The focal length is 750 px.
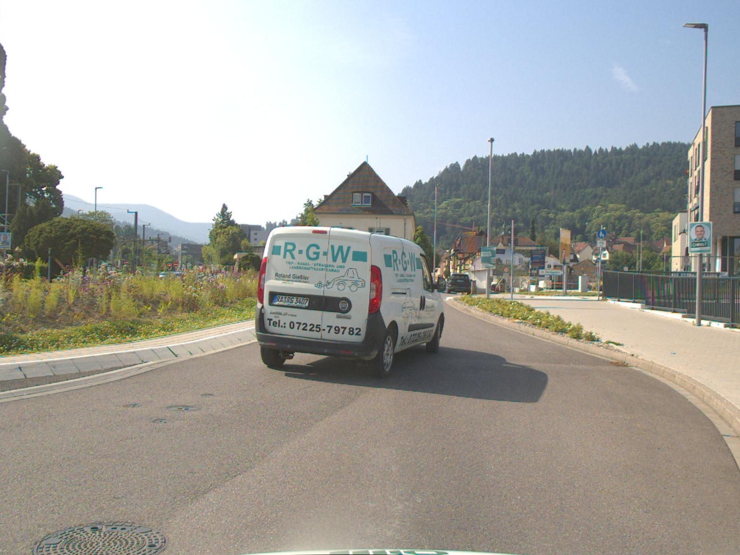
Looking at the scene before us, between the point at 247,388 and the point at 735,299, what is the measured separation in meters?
15.5

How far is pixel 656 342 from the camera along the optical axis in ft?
49.7

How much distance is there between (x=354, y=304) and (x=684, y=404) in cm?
398

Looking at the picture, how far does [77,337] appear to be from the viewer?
491 inches

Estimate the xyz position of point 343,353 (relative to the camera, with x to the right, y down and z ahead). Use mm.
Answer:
(-325, 873, 9033)

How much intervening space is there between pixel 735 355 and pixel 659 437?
6.84m

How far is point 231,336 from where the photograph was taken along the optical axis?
40.6 feet

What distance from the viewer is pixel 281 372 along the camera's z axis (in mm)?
9790

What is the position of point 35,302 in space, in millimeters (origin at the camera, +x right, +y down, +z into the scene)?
(-5942, 426, 13107)

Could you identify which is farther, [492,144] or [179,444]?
[492,144]

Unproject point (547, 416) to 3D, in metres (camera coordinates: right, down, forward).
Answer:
(1.84, 1.36, 7.77)

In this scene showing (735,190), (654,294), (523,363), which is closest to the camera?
(523,363)

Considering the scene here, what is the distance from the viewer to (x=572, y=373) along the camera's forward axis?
11.1 metres

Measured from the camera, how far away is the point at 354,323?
903 centimetres

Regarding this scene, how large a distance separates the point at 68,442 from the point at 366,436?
98.9 inches

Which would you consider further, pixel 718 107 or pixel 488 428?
pixel 718 107

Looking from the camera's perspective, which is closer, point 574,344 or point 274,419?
point 274,419

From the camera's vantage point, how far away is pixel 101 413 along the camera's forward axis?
710cm

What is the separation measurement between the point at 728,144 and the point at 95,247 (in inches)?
2752

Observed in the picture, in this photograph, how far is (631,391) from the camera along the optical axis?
9515 mm

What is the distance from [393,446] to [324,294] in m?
3.10

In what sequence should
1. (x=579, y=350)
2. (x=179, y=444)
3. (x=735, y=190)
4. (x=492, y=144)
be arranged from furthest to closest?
(x=735, y=190)
(x=492, y=144)
(x=579, y=350)
(x=179, y=444)

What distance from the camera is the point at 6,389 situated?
7.92 meters
